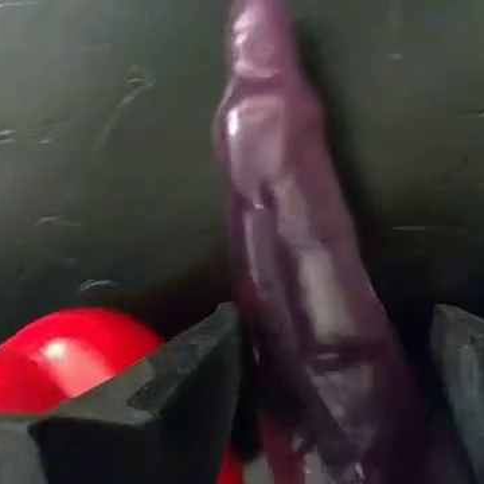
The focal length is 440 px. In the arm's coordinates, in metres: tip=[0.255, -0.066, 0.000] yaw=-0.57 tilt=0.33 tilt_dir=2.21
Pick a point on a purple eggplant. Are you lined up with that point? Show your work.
Purple eggplant: at (303, 269)
Where the gripper would land: (339, 321)
Error right in the picture ≈ -0.004 m
Error up in the picture ≈ 0.018 m
Picture right, in the arm's axes = (cos(yaw), sin(yaw)) = (cos(-0.57), sin(-0.57)) = (0.842, -0.540)
Picture up, in the arm's axes = (-sin(yaw), cos(yaw)) = (0.540, 0.842)
Move = error right * picture right + error up * picture up = -0.004 * (0.842, -0.540) + 0.018 * (0.540, 0.842) = (0.006, 0.017) m
Goal = tip + move = (0.255, -0.066) + (0.006, 0.017) = (0.261, -0.049) m
Length of the move = sqrt(0.006^2 + 0.017^2) = 0.018 m
Lined up (within 0.02 m)? 0.018 < 0.02, so yes
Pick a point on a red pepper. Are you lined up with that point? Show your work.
Red pepper: at (41, 356)
Where the gripper would land: (339, 321)
Error right in the picture ≈ -0.064 m
Error up in the picture ≈ -0.004 m
Picture right, in the arm's axes = (cos(yaw), sin(yaw)) = (cos(-0.57), sin(-0.57)) = (0.842, -0.540)
Picture up, in the arm's axes = (-sin(yaw), cos(yaw)) = (0.540, 0.842)
Move = error right * picture right + error up * picture up = -0.064 * (0.842, -0.540) + (-0.004) * (0.540, 0.842) = (-0.056, 0.031) m
Goal = tip + move = (0.255, -0.066) + (-0.056, 0.031) = (0.199, -0.035) m
Length of the move = sqrt((-0.056)^2 + 0.031^2) = 0.064 m
Lined up (within 0.02 m)? 0.064 >= 0.02, so no
